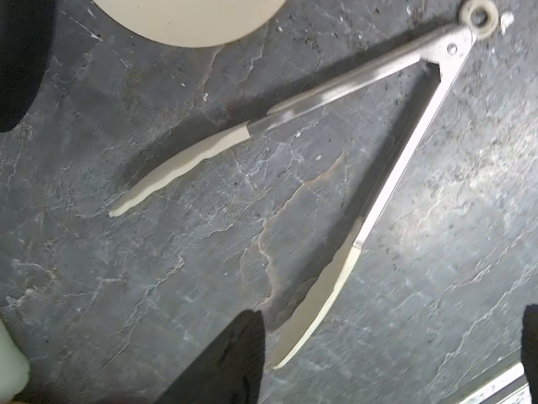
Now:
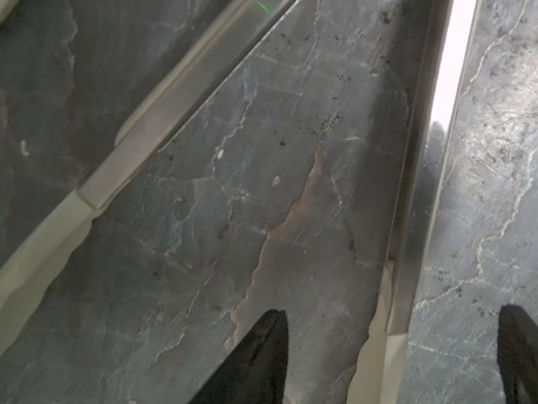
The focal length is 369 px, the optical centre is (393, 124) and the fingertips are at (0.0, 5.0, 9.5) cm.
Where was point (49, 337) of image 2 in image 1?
[157, 200]
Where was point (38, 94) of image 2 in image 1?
[227, 76]
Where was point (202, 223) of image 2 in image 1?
[272, 166]
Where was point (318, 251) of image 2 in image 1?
[324, 201]
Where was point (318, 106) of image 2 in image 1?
[353, 129]
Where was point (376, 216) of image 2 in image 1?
[360, 193]
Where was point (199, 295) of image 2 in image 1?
[252, 204]
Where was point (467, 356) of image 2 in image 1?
[379, 293]
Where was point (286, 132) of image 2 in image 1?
[333, 136]
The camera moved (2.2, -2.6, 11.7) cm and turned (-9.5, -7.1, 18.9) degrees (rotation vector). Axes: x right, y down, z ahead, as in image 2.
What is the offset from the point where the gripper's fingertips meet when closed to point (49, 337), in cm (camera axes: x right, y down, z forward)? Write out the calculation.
Match in image 1: (157, 200)
Lens distortion: small
Corrected for the turn = (157, 200) rotated by (9.5, 7.1, -18.9) degrees = (246, 194)
Shift in x = 246 - 49 = 197 px
Pixels from centre = 246 - 393 = -147 px
Depth = (focal length * move right - pixels from centre * move ahead) / shift = (369 * 2.2 - (-147) * 11.7) / 197 = (811.8 - (-1719.9)) / 197 = 2531.7 / 197 = 12.9 cm
Right of the camera ~ -12.1 cm
Down from the camera ~ 7.0 cm
Offset = (right, down, depth) - fingertips = (-12.1, 7.0, 12.9) - (0.0, 5.0, 9.5) = (-12.1, 2.0, 3.4) cm
Would closing now pinch that exact spot? no
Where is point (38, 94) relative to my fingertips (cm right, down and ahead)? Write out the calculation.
Match in image 1: (227, 76)
Lens distortion: small
Corrected for the turn = (227, 76) rotated by (9.5, 7.1, -18.9) degrees = (259, 65)
Shift in x = 259 - 38 = 221 px
Pixels from centre = 259 - 393 = -134 px
Depth = (focal length * move right - pixels from centre * move ahead) / shift = (369 * 2.2 - (-134) * 11.7) / 221 = (811.8 - (-1567.8)) / 221 = 2379.6 / 221 = 10.8 cm
Right of the camera = (x - centre x) * depth / focal length = (38 - 393) * 10.8 / 369 = -10.4 cm
Down from the camera = (y - centre y) * depth / focal length = (94 - 124) * 10.8 / 369 = -0.9 cm
Offset = (right, down, depth) - fingertips = (-10.4, -0.9, 10.8) - (0.0, 5.0, 9.5) = (-10.4, -5.9, 1.3) cm
Would closing now pinch that exact spot? no
